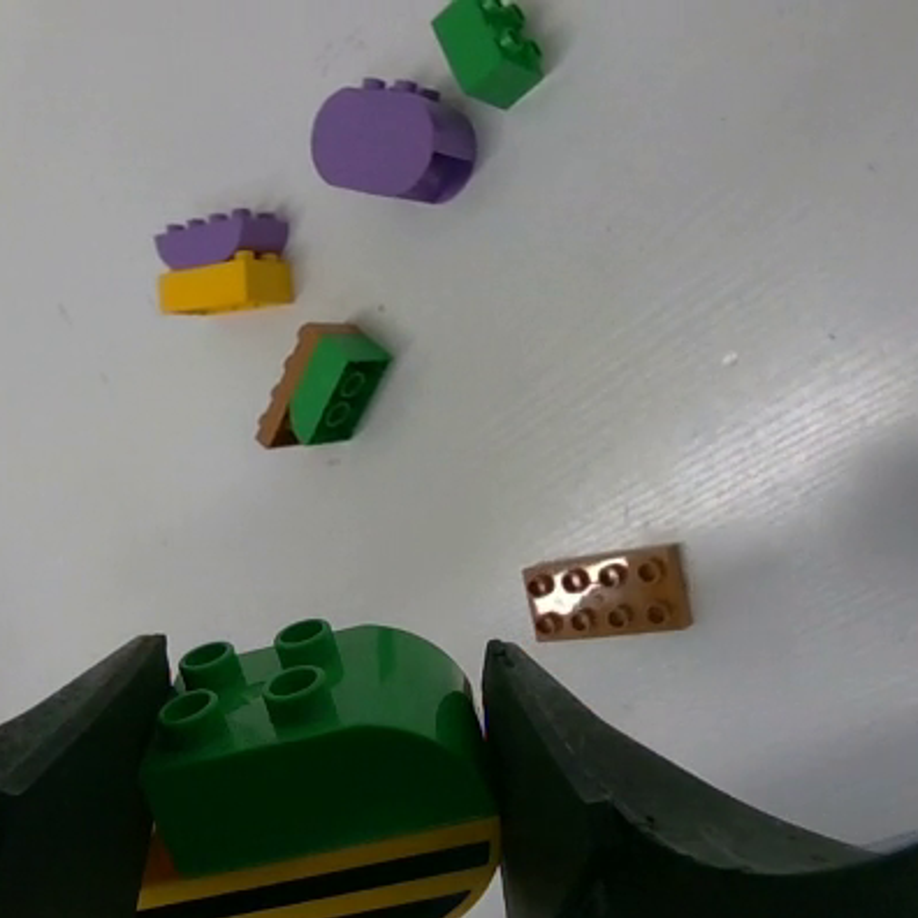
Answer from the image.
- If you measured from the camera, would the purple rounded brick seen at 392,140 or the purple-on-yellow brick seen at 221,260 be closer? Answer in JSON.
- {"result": "purple rounded brick"}
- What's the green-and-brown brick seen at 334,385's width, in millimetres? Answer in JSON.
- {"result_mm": 42}
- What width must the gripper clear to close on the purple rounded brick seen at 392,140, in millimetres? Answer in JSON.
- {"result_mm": 42}
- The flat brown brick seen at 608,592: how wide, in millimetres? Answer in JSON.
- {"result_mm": 32}
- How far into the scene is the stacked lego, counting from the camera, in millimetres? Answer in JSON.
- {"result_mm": 121}
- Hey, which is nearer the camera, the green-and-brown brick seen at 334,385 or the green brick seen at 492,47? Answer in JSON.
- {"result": "green brick"}
